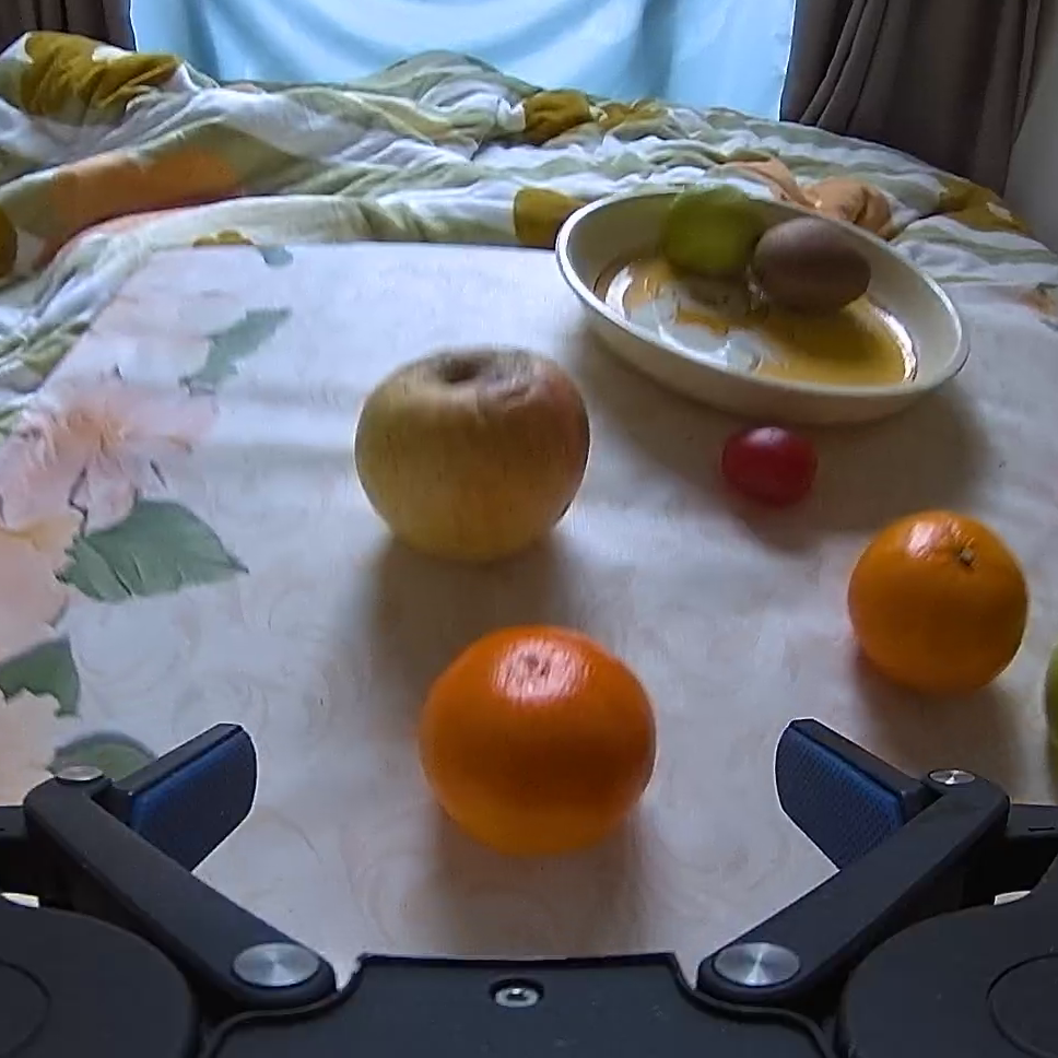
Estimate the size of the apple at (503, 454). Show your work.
Real span ~ 6.8 cm
Endpoints: (354, 454), (587, 454)
Apparent span = 587 - 354 = 233 px
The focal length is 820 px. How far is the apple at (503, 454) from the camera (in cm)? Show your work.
Depth = focal length * real span / apparent span = 820 * 6.8 / 233 = 23.9 cm
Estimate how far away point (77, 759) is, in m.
0.201
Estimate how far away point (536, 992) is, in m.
0.060
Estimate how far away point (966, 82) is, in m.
1.157
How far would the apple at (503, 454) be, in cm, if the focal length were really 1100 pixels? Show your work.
Depth = focal length * real span / apparent span = 1100 * 6.8 / 233 = 32.1 cm
